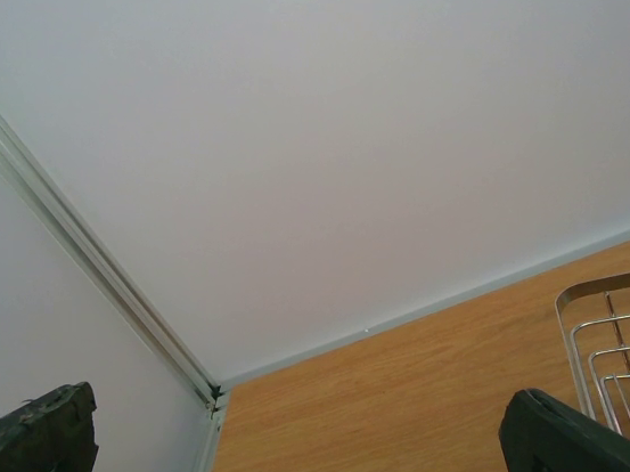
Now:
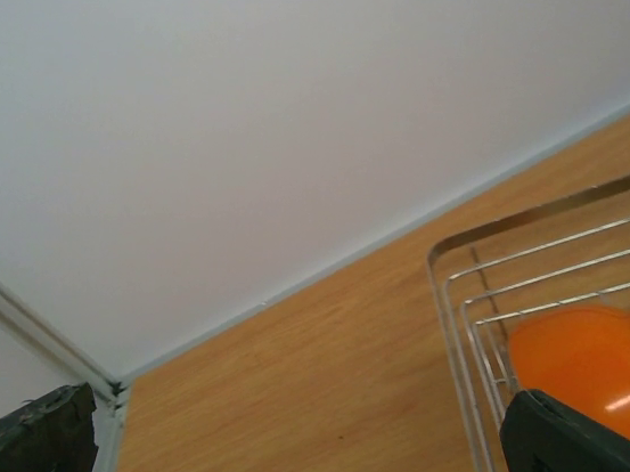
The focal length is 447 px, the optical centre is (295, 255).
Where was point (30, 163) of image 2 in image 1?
[172, 176]
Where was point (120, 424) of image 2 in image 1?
[217, 427]
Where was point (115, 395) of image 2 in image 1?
[214, 397]
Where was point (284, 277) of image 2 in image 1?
[390, 307]
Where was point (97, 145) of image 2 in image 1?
[232, 164]
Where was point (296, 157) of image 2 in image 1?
[419, 189]
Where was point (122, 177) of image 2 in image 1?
[250, 195]
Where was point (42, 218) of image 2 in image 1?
[175, 226]
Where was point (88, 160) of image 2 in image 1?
[222, 177]
